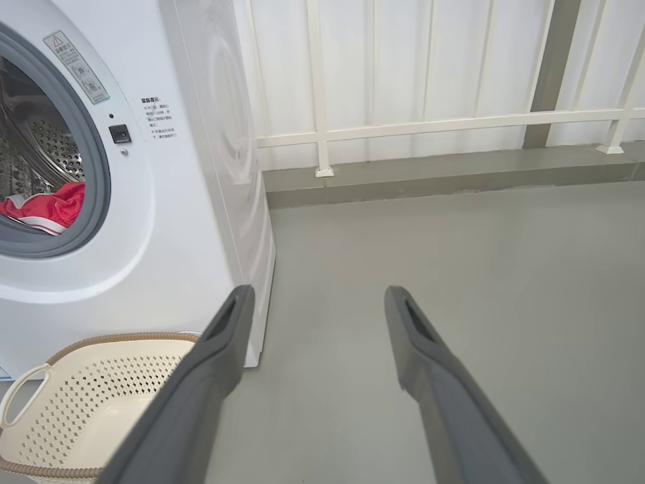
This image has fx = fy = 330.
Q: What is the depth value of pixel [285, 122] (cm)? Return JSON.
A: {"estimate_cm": 141.9}
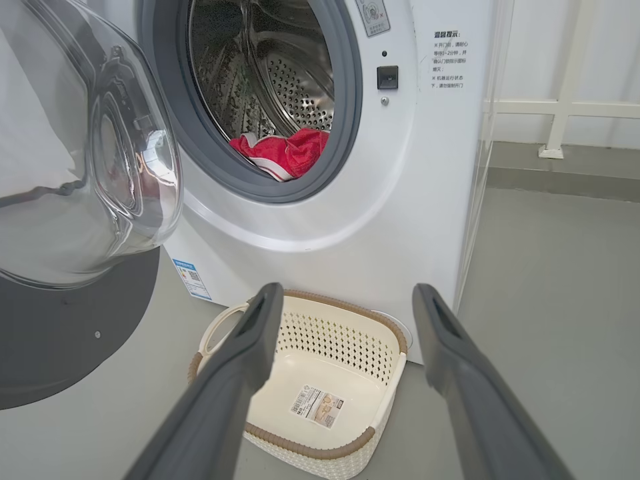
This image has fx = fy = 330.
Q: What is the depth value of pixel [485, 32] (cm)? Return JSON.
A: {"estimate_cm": 28.2}
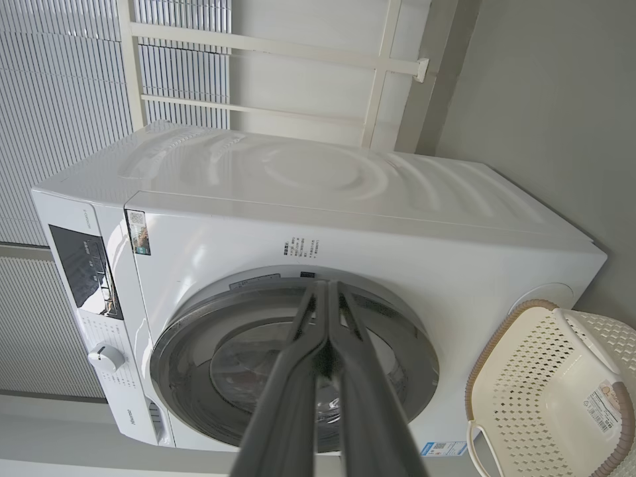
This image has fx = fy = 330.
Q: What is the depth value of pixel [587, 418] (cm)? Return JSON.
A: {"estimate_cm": 49.0}
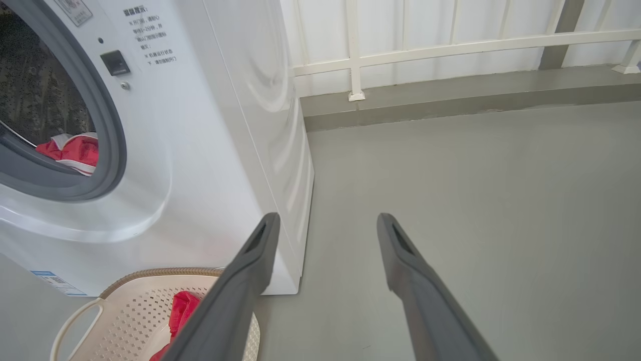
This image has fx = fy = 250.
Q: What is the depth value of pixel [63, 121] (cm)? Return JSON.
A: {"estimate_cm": 56.6}
